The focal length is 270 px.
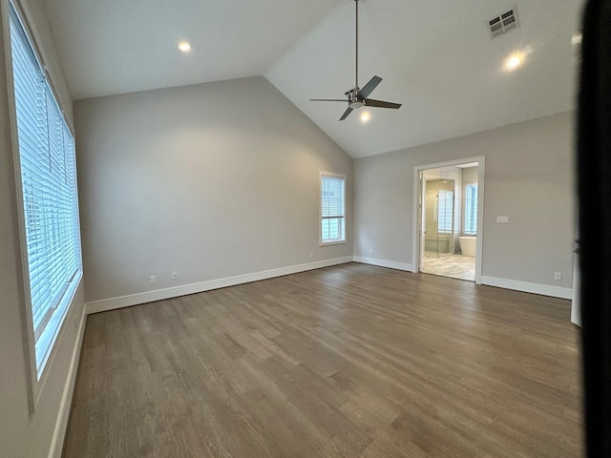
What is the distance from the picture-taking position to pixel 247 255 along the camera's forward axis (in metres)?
4.91

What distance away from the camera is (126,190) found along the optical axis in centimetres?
375

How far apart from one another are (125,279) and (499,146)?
594cm

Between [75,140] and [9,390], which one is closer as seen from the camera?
[9,390]

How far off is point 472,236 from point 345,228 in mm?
4021

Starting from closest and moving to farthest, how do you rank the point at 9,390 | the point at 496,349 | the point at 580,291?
the point at 580,291 → the point at 9,390 → the point at 496,349

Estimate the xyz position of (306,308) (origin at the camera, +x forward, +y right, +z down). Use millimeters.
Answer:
(3568, 19, 1051)

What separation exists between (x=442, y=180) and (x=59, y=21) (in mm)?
8092

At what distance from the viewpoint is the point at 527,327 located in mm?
2863

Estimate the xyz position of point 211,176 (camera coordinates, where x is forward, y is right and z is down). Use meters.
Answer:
(4.46, -1.55, -0.86)

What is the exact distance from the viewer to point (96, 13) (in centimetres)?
227

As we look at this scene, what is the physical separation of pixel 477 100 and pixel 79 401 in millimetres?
5482

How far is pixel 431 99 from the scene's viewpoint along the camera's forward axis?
414cm

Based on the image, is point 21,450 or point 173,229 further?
point 173,229

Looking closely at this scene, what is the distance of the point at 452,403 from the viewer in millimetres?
1806

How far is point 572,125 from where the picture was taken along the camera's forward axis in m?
0.28

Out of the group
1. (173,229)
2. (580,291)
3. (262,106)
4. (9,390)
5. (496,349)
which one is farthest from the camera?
(262,106)

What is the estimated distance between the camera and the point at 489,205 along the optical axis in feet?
14.5

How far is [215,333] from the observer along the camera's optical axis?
114 inches

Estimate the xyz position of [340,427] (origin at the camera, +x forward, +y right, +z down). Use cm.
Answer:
(163, 21, 120)

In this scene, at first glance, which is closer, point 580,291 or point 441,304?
point 580,291

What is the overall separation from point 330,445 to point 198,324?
2.14m

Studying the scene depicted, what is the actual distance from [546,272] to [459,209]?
4.43 m
